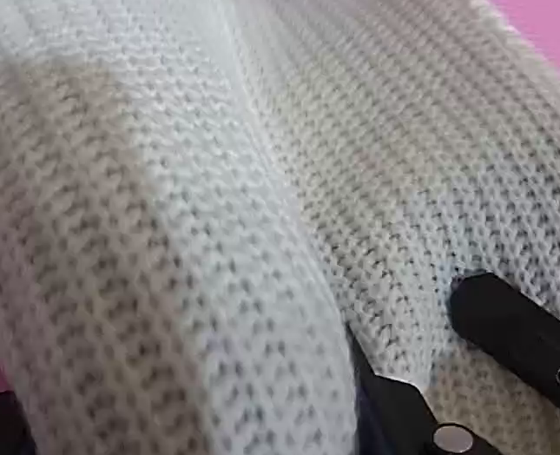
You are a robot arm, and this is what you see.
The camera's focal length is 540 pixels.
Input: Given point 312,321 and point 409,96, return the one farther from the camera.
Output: The farther one is point 409,96.
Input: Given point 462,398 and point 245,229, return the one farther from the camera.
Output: The farther one is point 462,398.
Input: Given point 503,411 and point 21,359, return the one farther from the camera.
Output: The farther one is point 503,411.
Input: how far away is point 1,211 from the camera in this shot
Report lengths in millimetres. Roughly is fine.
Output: Depth: 100 mm.
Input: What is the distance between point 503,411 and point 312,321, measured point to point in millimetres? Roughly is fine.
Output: ~75 mm
